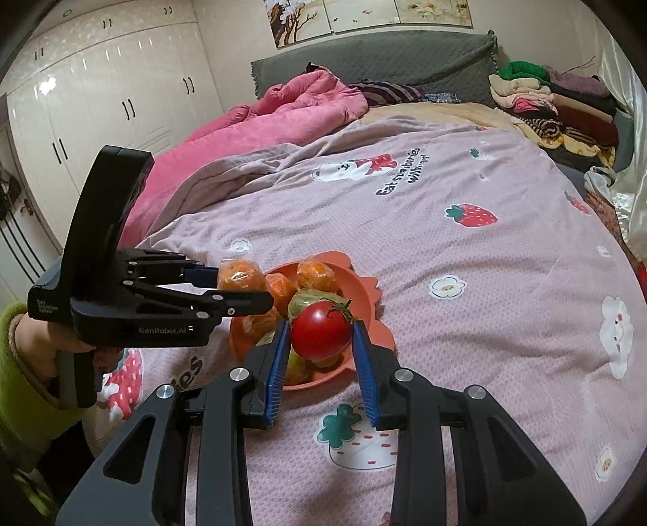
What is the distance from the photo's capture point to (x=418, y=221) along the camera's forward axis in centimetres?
29.9

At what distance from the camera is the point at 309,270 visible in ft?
0.792

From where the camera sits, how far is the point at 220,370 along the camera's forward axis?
0.688 ft

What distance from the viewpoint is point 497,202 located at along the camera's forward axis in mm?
297

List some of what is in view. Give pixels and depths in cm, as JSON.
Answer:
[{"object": "red tomato", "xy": [322, 330], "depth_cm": 11.4}, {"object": "bowl", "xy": [366, 302], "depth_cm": 21.3}, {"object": "pink quilt", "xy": [283, 105], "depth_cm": 117.7}]

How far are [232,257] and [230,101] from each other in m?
2.834

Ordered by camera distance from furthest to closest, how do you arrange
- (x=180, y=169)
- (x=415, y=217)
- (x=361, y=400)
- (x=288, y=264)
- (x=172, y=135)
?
(x=172, y=135)
(x=180, y=169)
(x=415, y=217)
(x=288, y=264)
(x=361, y=400)

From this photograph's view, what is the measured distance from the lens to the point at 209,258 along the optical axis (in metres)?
0.322

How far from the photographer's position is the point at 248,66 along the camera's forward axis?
6.132 ft

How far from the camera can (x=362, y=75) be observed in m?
1.500

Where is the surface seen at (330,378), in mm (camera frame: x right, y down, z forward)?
(7, 79, 162)

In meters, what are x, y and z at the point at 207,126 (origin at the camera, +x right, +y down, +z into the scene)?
(-0.710, -0.883, 1.260)

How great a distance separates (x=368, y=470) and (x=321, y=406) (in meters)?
0.063

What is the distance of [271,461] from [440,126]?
892 millimetres

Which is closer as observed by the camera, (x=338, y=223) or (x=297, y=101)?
(x=338, y=223)

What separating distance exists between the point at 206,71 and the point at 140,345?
320.3cm

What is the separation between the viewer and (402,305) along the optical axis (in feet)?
0.703

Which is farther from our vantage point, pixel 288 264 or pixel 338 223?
pixel 338 223
